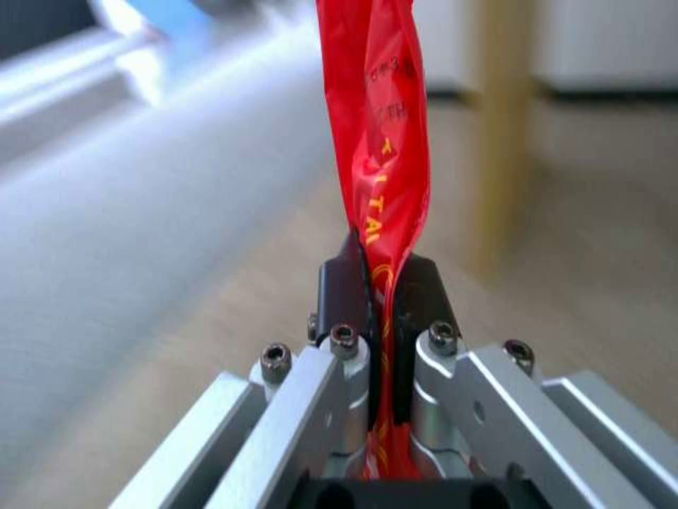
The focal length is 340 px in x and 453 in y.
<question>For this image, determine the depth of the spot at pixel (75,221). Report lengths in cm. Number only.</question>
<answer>129</answer>
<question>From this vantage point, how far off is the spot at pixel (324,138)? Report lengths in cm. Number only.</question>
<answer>125</answer>
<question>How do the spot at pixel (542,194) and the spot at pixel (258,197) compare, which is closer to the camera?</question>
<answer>spot at pixel (542,194)</answer>
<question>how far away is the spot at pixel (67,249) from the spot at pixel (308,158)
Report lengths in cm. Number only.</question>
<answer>86</answer>
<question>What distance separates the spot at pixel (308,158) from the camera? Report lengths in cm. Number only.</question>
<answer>117</answer>
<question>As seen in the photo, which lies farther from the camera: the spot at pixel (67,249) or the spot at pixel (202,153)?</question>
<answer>spot at pixel (202,153)</answer>
